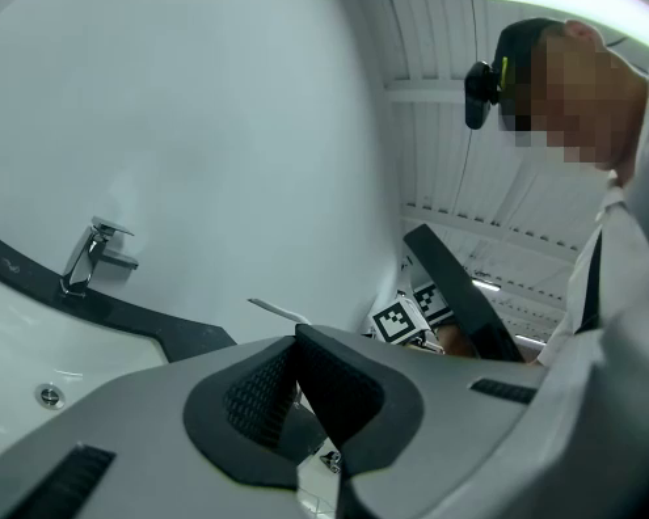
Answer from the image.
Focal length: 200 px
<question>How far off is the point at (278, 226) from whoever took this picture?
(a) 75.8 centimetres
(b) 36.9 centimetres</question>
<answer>a</answer>
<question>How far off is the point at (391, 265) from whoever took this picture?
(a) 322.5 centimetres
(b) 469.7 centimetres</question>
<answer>a</answer>
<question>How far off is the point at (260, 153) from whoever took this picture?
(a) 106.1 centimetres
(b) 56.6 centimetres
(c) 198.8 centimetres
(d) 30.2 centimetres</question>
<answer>b</answer>
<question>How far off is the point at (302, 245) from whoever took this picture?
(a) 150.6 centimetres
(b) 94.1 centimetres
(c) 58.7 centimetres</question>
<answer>b</answer>
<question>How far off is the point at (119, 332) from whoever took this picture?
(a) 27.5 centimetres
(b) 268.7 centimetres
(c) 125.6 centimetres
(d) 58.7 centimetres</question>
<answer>a</answer>
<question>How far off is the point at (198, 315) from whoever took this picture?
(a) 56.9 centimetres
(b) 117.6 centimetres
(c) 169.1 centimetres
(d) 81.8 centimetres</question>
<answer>a</answer>
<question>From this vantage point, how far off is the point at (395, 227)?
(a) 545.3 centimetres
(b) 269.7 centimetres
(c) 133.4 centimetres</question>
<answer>b</answer>
